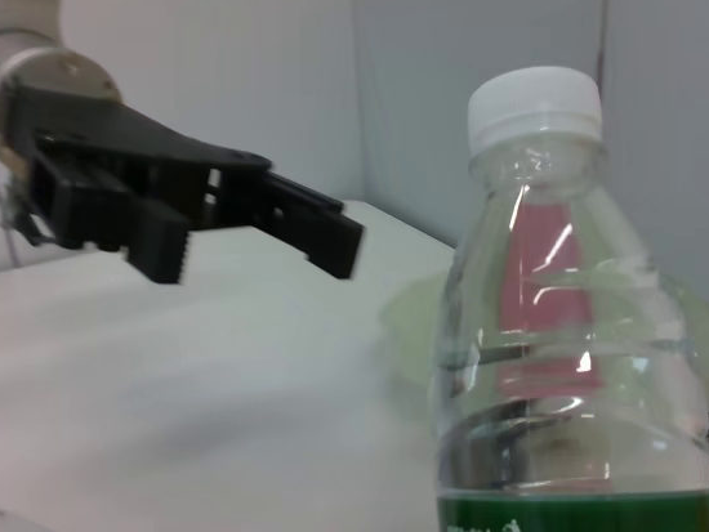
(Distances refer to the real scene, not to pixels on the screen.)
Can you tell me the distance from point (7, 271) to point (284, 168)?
309 mm

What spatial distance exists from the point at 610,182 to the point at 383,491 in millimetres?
295

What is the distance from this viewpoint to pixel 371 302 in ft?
2.200

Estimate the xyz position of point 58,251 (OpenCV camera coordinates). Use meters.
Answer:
(-0.299, -0.014, 0.802)

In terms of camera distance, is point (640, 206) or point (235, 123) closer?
point (640, 206)

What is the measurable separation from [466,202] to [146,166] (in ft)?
1.687

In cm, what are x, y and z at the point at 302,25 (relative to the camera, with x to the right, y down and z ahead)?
(-5.7, -26.3, 85.3)

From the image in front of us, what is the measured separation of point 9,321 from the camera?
0.673 m

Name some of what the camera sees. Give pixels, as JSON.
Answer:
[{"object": "bottle", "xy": [552, 370]}]

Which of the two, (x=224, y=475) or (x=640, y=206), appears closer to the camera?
(x=224, y=475)

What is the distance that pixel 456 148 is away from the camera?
75.8 centimetres

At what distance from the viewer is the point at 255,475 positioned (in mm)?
461

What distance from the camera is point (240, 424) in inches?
20.08

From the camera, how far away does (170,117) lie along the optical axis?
0.816 metres

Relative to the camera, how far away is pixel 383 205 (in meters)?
0.924

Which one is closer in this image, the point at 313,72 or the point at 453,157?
the point at 453,157

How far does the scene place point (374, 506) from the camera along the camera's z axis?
42.9cm

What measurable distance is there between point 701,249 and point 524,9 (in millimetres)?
241
